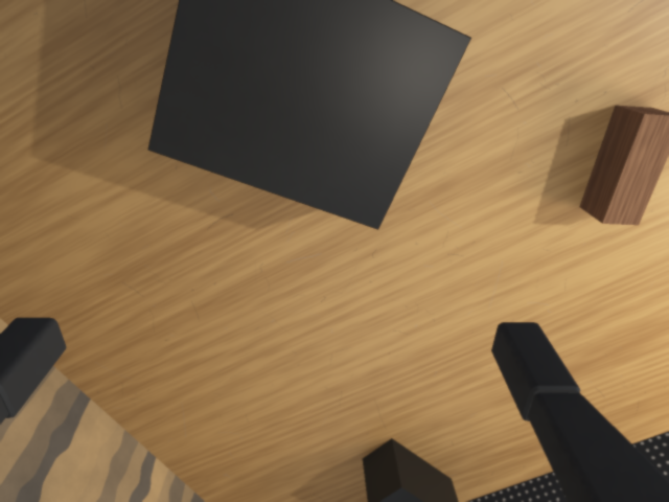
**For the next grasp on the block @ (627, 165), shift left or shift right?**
right

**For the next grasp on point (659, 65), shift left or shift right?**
right

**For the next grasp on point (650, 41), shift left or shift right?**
right

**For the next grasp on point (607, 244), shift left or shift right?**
right

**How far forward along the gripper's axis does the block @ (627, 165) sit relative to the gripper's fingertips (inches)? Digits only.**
10.7

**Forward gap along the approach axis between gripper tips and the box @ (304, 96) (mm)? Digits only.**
227

